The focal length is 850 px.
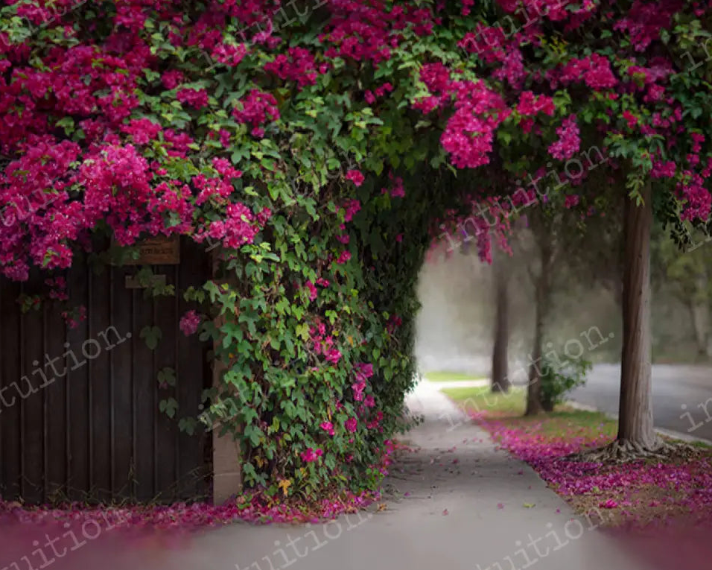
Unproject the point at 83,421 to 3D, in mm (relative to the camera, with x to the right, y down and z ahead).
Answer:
(-2573, 1285, 8042)

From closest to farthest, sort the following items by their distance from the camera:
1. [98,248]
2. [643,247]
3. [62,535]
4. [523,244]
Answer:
[62,535]
[98,248]
[643,247]
[523,244]

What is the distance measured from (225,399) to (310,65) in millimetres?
2992

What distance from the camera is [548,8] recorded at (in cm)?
753

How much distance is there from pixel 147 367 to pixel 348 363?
1.89 metres

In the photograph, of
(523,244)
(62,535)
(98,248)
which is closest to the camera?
(62,535)

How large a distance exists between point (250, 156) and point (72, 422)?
3.07m

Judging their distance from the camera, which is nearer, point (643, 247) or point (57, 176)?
point (57, 176)

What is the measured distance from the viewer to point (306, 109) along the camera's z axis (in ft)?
24.1

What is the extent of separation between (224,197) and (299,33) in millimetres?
1665

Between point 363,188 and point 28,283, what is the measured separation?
129 inches

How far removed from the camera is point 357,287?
8328 millimetres

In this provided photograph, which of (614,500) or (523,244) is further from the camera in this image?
(523,244)

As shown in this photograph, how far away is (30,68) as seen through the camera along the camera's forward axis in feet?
24.2

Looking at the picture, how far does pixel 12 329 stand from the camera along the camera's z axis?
318 inches

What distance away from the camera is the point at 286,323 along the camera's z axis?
759 cm

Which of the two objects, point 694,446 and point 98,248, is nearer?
point 98,248

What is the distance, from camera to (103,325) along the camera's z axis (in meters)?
8.02

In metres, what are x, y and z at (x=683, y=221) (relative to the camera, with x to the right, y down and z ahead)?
(4.15, -0.80, 10.81)

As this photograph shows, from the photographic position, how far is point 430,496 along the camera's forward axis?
870 centimetres

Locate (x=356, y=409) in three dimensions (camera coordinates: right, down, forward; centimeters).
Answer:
(0, 123, 844)

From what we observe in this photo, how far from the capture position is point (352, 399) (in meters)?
8.38

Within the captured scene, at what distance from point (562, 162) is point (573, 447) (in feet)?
19.1
